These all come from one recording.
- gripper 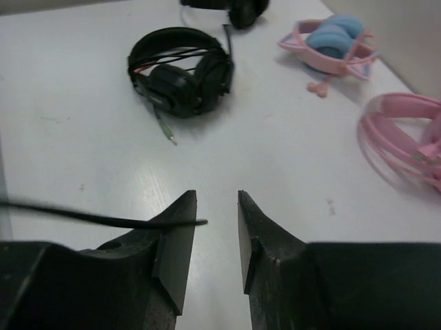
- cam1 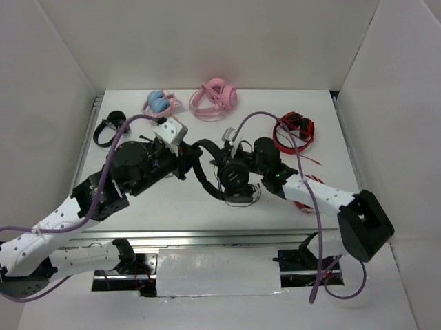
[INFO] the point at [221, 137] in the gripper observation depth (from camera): 41.6cm
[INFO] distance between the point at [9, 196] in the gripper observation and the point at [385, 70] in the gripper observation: 68.1cm
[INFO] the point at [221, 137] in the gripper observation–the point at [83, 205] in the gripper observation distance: 20.9cm
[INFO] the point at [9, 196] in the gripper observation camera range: 32.9cm
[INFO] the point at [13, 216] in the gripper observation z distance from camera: 31.9cm
